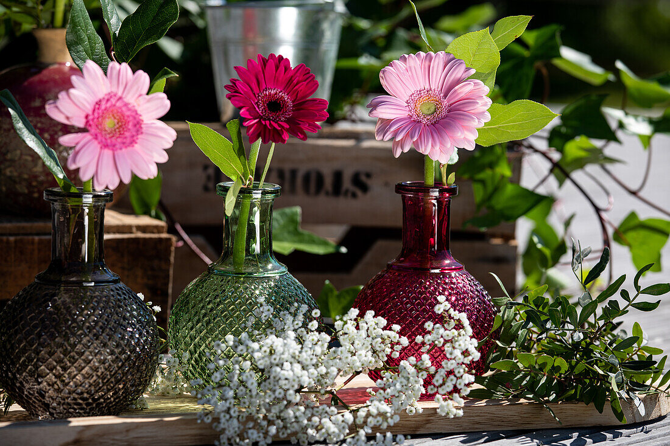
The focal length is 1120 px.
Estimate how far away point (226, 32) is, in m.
1.14
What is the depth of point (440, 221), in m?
0.80
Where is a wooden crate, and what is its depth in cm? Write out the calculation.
Position in the image: (316, 181)
Edge pixels: (163, 175), (517, 181)
Size in the image = √((517 - 163)² + (181 - 175)²) = 354 px
True size ≈ 37.0 cm
Depth = focal length × true size / size in the image = 1120 × 37.0 / 354 = 117.1 cm
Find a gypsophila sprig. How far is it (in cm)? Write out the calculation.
Position in the image: (313, 369)
Edge pixels: (194, 393), (477, 357)
Size in the image = √((477 - 194)² + (393 - 357)²) = 285 px
True size ≈ 18.7 cm
Depth = focal length × true size / size in the image = 1120 × 18.7 / 285 = 73.5 cm
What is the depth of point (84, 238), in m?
0.73
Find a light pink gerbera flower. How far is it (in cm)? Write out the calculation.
Position in the image: (114, 125)
Edge pixels: (84, 64), (142, 178)
Size in the image = √((142 - 84)² + (178 - 64)²) = 128 px
True size ≈ 7.7 cm
Depth = focal length × true size / size in the image = 1120 × 7.7 / 128 = 67.4 cm
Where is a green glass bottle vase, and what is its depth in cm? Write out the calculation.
Position in the image: (234, 283)
Edge pixels: (186, 377), (281, 188)
Size in the image = √((281 - 186)² + (377 - 188)²) = 212 px
True size ≈ 14.5 cm
Depth = focal length × true size / size in the image = 1120 × 14.5 / 212 = 76.6 cm
